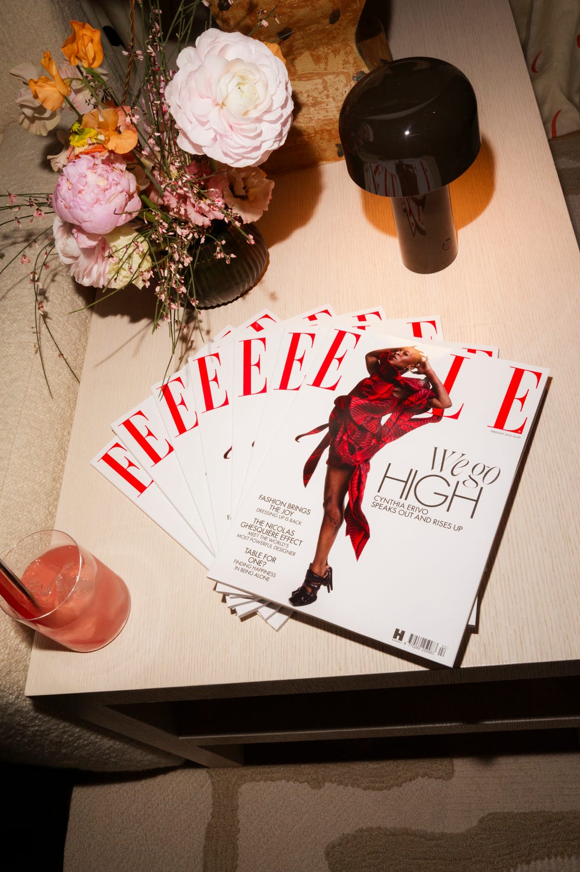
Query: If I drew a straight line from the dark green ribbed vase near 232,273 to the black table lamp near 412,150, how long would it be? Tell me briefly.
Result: About 10.0in apart.
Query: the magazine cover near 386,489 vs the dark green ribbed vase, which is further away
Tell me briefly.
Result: the dark green ribbed vase
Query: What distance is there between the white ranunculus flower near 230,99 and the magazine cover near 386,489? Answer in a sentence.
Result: That's roughly 14.3in.
